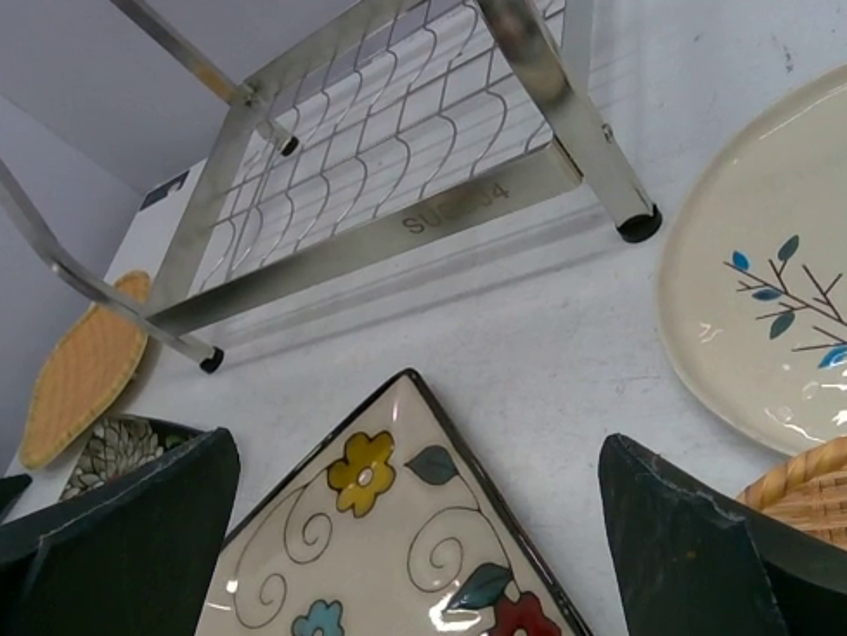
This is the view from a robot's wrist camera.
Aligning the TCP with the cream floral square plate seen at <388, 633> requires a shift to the left.
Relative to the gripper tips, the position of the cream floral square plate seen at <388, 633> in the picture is lower.
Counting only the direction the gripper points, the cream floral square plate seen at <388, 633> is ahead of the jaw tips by 0.025 metres.
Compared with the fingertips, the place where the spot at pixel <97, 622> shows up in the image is lower.
